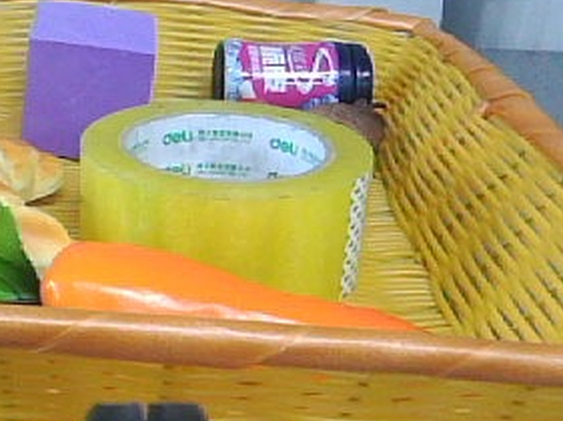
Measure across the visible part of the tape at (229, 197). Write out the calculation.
Physical size ≈ 10.2 cm
Opposite edges: (80, 173), (366, 212)
Size in the image = √((366 − 80)² + (212 − 173)²) = 289 px
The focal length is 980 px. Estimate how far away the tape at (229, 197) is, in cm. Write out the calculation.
Depth = focal length × physical size ÷ size in the image = 980 × 10.2 ÷ 289 = 34.6 cm
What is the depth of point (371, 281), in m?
0.376
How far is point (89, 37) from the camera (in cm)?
45.9
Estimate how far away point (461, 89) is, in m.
0.455
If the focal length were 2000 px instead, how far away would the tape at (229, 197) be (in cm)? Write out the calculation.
Depth = focal length × physical size ÷ size in the image = 2000 × 10.2 ÷ 289 = 70.6 cm
